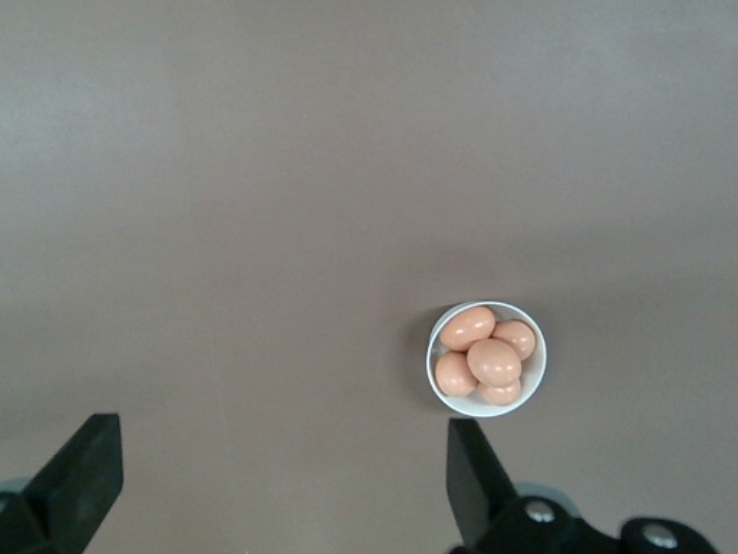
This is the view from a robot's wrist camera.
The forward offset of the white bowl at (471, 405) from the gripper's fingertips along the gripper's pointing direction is 37.2 centimeters.
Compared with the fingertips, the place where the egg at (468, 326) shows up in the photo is higher.
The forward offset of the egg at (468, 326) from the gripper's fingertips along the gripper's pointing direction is 37.5 centimeters.
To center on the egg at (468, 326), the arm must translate right.
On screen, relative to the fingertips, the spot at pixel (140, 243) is higher.
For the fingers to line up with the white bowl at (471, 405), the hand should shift 15.9 centimeters right.
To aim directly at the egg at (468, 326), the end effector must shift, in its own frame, down.
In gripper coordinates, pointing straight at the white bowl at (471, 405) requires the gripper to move down.
